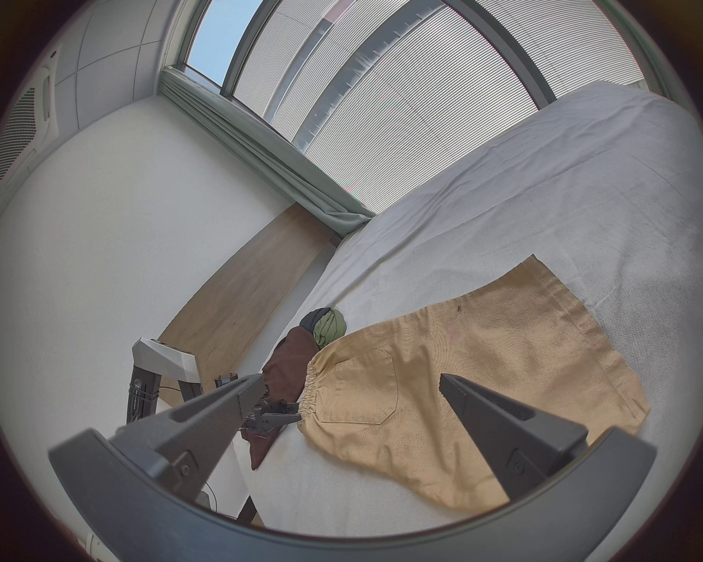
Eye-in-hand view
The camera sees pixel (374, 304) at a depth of 48.2 centimeters.
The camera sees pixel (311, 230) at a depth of 134.6 centimeters.
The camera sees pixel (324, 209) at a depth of 126.5 centimeters.
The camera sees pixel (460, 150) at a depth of 83.2 centimeters.
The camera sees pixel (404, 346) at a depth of 26.9 centimeters.
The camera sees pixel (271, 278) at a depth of 105.6 centimeters.
